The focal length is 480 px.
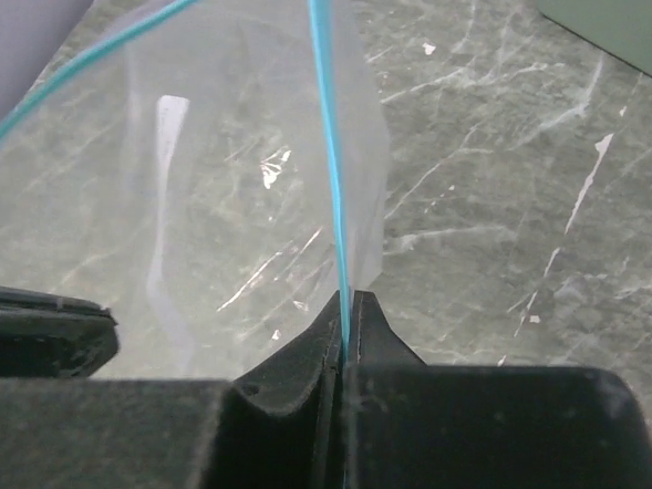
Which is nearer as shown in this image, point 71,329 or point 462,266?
point 71,329

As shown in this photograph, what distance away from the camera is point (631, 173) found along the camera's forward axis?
38.1 centimetres

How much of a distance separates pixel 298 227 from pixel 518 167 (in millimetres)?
196

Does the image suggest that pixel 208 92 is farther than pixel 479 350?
Yes

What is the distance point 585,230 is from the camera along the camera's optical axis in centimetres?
37.8

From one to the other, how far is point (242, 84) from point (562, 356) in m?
0.367

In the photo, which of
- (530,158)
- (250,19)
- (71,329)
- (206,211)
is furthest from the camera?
(250,19)

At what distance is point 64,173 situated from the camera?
46.3cm

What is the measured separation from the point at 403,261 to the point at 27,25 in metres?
0.416

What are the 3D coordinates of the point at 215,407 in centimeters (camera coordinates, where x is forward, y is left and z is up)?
(3.4, 0.8, -1.1)

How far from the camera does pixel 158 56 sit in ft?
1.557

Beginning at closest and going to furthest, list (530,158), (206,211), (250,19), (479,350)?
1. (479,350)
2. (530,158)
3. (206,211)
4. (250,19)

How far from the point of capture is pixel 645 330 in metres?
0.355

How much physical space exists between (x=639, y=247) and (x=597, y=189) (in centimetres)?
5.8

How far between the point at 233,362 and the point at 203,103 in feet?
0.778

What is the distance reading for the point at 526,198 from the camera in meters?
0.391

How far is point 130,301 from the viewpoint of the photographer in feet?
1.402

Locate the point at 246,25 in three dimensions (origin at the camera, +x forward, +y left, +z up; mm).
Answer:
(466, 75, 209)

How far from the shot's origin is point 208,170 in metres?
0.441

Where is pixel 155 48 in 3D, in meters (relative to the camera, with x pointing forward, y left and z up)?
(0.477, 0.163, 0.189)

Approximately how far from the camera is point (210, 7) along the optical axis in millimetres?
476

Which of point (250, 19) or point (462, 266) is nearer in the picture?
point (462, 266)

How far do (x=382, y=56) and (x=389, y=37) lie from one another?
0.021 metres
